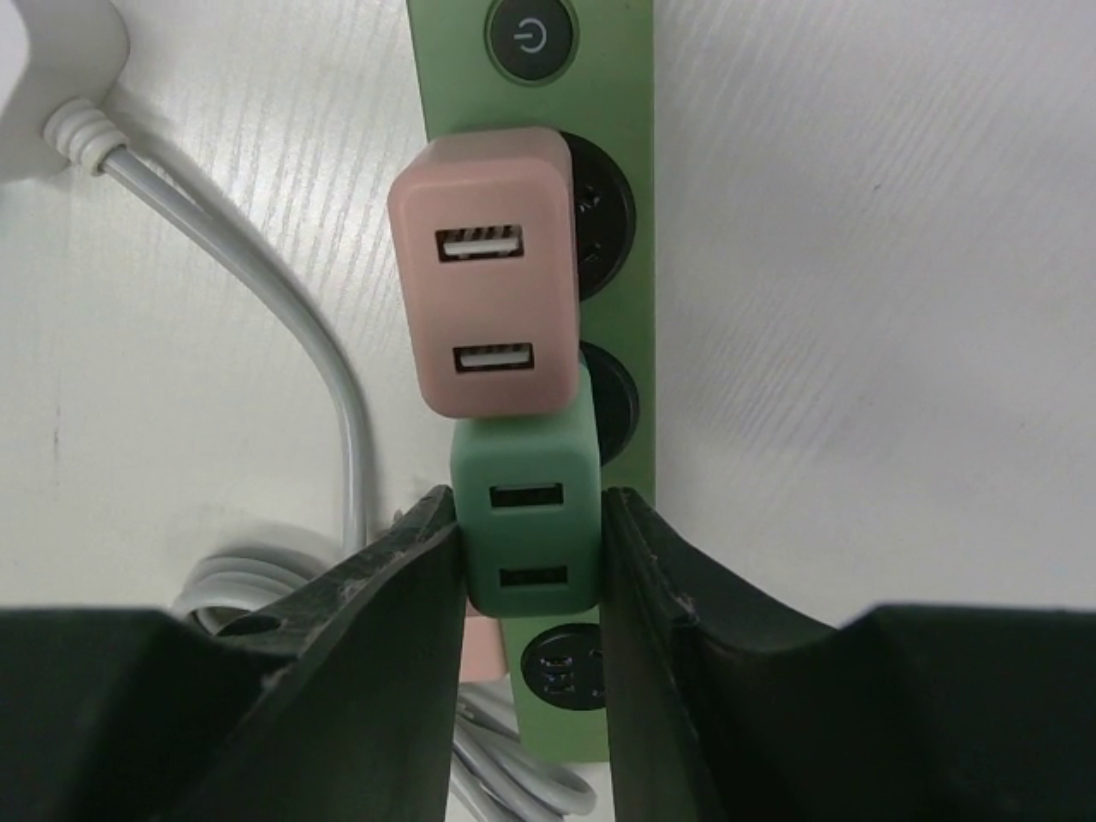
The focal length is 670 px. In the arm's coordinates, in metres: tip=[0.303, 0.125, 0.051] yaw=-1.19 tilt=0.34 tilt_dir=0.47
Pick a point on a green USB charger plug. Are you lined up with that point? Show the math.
Green USB charger plug: at (526, 471)
Where the gripper would land: (540, 387)
Offset right in the picture ~ 0.000 m
Offset up in the picture ~ 0.025 m (measured parallel to the ground, though from here the point appears below the landing spot)
Picture right, in the arm's axes = (cos(yaw), sin(yaw)) = (cos(-1.19), sin(-1.19)) = (0.372, -0.928)
Picture up, in the arm's axes = (-sin(yaw), cos(yaw)) = (0.928, 0.372)
Move = offset right * picture right + offset up * picture up = 0.000 * (0.372, -0.928) + 0.025 * (0.928, 0.372) = (0.023, 0.009) m
New position = tip + move = (0.303, 0.125) + (0.023, 0.009) = (0.326, 0.134) m
Length of the move = sqrt(0.023**2 + 0.009**2) = 0.025 m
Lined up (within 0.02 m)? 0.025 >= 0.02, so no
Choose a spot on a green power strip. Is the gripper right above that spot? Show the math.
Green power strip: at (504, 64)
Where the gripper would land: (540, 387)
Offset right in the picture ~ -0.006 m
Offset up in the picture ~ 0.083 m
Picture right, in the arm's axes = (cos(yaw), sin(yaw)) = (cos(-1.19), sin(-1.19)) = (0.372, -0.928)
Picture up, in the arm's axes = (-sin(yaw), cos(yaw)) = (0.928, 0.372)
Move = offset right * picture right + offset up * picture up = -0.006 * (0.372, -0.928) + 0.083 * (0.928, 0.372) = (0.075, 0.036) m
New position = tip + move = (0.303, 0.125) + (0.075, 0.036) = (0.378, 0.161) m
Length of the move = sqrt(0.075**2 + 0.036**2) = 0.083 m
Lined up (within 0.02 m)? 0.083 >= 0.02, so no
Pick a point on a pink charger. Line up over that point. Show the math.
Pink charger: at (482, 213)
Where the gripper would land: (540, 387)
Offset right in the picture ~ -0.006 m
Offset up in the picture ~ 0.067 m
Picture right, in the arm's axes = (cos(yaw), sin(yaw)) = (cos(-1.19), sin(-1.19)) = (0.372, -0.928)
Picture up, in the arm's axes = (-sin(yaw), cos(yaw)) = (0.928, 0.372)
Move = offset right * picture right + offset up * picture up = -0.006 * (0.372, -0.928) + 0.067 * (0.928, 0.372) = (0.060, 0.030) m
New position = tip + move = (0.303, 0.125) + (0.060, 0.030) = (0.363, 0.155) m
Length of the move = sqrt(0.060**2 + 0.030**2) = 0.067 m
Lined up to begin with (within 0.02 m)? 0.067 >= 0.02, so no
